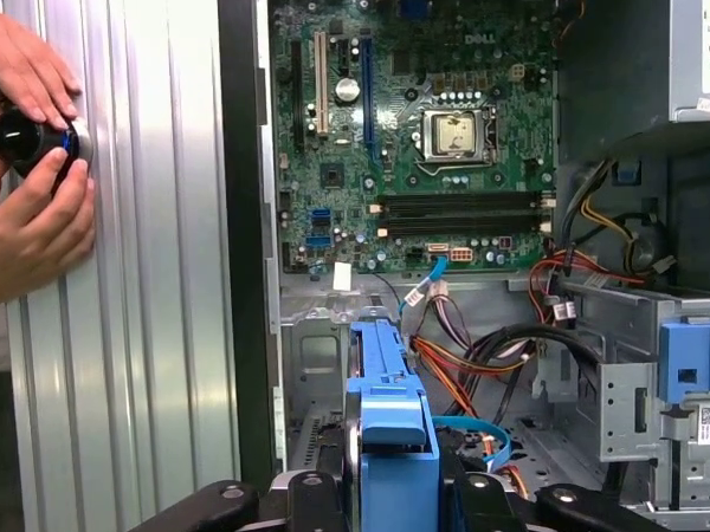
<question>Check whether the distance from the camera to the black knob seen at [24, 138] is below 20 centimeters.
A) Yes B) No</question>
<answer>B) No</answer>
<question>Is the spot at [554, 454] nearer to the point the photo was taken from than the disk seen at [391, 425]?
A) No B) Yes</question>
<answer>A) No</answer>
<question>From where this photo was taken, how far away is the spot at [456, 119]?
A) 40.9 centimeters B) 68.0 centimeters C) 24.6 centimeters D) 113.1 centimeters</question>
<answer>A) 40.9 centimeters</answer>
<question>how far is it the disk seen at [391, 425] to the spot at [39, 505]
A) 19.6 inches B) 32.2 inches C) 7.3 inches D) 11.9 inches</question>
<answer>A) 19.6 inches</answer>
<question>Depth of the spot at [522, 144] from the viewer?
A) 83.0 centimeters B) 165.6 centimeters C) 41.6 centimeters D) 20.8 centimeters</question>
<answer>C) 41.6 centimeters</answer>
